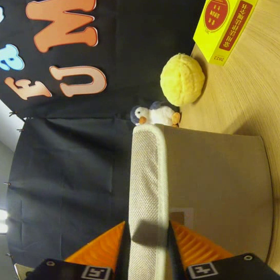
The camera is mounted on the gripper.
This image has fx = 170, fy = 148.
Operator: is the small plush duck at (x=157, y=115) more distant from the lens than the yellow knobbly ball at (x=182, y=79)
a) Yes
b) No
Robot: a
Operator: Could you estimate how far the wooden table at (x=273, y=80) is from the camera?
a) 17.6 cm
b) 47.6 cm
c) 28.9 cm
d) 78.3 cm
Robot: a
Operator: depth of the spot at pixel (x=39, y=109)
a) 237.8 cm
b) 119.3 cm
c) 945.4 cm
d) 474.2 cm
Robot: b
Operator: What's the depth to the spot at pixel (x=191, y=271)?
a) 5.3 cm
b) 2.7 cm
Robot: a
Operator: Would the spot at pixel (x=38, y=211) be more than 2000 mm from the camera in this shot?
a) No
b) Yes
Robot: a
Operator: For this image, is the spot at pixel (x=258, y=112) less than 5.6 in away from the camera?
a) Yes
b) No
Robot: b
